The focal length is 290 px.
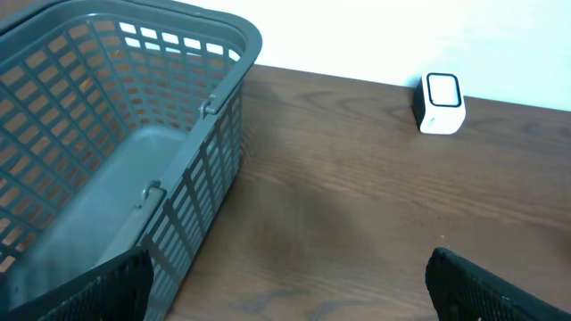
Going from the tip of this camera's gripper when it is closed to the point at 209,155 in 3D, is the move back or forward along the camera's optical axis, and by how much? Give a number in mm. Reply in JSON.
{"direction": "forward", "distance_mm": 243}

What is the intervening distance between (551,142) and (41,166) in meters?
1.00

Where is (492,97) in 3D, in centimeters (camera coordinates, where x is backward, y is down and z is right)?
(-73.3, -16.1, 52.4)

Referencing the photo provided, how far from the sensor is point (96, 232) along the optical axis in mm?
472

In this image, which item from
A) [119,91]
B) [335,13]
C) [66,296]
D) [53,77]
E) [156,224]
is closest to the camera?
[66,296]

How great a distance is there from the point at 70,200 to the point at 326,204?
440 mm

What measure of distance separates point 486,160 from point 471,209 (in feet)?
0.46

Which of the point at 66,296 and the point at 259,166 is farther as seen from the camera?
the point at 259,166

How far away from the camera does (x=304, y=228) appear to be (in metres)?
0.51

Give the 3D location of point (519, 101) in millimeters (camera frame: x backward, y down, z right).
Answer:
(-728, -151, 589)

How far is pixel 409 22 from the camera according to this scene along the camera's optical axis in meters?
0.62

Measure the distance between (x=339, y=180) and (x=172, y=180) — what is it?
1.268 feet

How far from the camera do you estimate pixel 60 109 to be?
0.42 meters

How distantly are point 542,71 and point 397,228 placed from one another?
1.724 ft

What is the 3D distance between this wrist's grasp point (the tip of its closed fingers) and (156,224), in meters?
0.20

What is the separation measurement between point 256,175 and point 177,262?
24.3cm

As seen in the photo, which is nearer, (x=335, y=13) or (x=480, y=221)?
(x=480, y=221)

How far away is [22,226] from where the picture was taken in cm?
41.5

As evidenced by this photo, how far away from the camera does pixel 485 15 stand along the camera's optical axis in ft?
1.92

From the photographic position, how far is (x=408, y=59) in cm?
69.0

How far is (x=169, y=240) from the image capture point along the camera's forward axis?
301 millimetres

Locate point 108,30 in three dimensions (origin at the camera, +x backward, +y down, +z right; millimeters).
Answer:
(-430, -195, -269)

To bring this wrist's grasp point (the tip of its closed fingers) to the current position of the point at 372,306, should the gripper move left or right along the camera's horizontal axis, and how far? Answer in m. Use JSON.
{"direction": "right", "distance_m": 0.131}

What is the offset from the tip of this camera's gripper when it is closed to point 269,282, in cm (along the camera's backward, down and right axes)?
(-35.7, 15.7, -2.7)

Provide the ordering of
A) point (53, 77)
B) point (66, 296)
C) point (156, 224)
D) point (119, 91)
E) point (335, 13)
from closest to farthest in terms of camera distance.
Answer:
point (66, 296), point (156, 224), point (53, 77), point (119, 91), point (335, 13)

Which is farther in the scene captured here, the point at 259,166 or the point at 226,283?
the point at 259,166

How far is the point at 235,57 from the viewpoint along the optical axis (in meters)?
0.40
